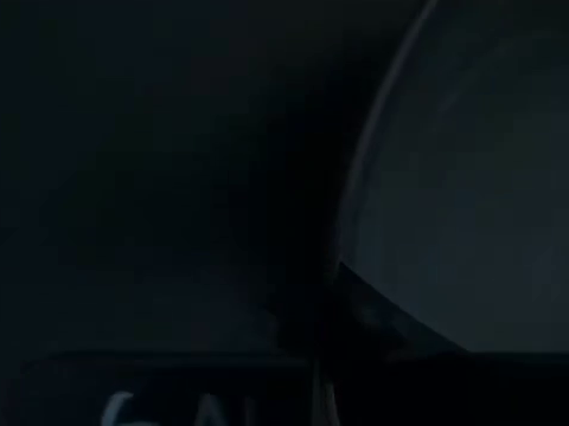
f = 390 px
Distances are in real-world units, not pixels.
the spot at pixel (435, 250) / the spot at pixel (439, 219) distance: 0.5 inches
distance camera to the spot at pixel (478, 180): 5.9 inches
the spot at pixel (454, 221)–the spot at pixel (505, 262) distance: 1.3 inches
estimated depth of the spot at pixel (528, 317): 6.5 inches
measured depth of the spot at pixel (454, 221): 5.8 inches
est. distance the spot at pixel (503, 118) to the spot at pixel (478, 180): 1.0 inches
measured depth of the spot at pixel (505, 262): 6.2 inches
